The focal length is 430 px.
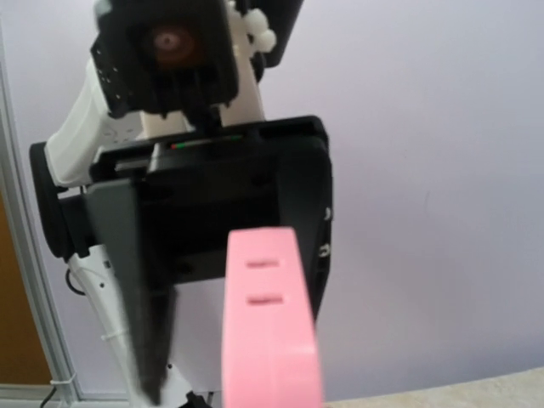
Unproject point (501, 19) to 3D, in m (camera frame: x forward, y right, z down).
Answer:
(0.557, 0.339, -0.268)

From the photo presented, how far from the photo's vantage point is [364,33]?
566 mm

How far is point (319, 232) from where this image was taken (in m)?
0.14

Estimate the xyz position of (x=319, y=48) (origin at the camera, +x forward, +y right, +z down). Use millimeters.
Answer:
(572, 70, -212)

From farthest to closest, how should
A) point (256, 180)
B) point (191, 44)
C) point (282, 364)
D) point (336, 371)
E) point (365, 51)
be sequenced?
point (336, 371), point (365, 51), point (256, 180), point (191, 44), point (282, 364)

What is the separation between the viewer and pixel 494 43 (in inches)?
22.26

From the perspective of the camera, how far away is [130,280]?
13.9cm

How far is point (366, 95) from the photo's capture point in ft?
1.92

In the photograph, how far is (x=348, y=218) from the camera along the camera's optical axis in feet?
2.05

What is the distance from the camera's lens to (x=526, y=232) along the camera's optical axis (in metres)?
0.63

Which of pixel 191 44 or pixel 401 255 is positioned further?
pixel 401 255

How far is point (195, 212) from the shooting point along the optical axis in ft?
0.57

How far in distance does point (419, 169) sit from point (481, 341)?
32.2 centimetres

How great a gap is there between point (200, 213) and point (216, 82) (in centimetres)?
5.9

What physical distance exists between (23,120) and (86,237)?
294 millimetres

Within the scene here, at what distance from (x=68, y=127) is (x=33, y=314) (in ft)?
1.38

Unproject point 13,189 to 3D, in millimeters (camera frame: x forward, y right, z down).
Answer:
(605, -389, -23)

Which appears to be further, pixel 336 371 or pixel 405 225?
pixel 336 371

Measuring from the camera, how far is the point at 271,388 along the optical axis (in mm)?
69

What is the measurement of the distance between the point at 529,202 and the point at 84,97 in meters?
0.63

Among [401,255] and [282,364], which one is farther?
[401,255]

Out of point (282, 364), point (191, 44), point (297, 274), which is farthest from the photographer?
point (191, 44)

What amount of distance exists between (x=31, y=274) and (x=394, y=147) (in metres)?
0.60
